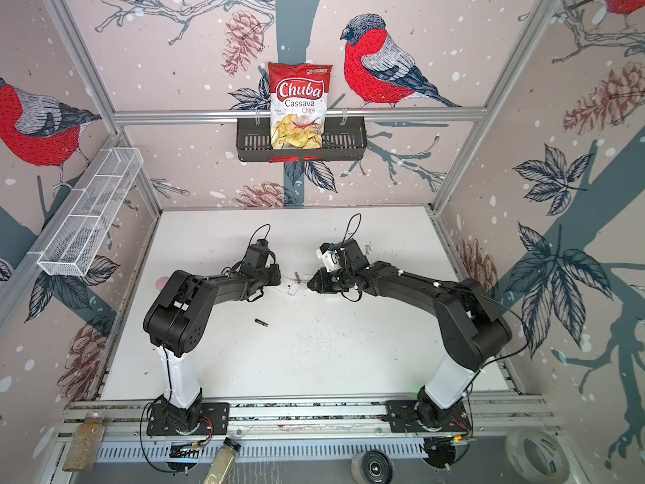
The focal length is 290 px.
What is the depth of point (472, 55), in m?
0.847
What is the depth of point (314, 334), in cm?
89.4
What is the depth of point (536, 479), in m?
0.645
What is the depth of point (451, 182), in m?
1.161
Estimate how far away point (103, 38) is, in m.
0.788
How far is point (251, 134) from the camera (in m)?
0.960
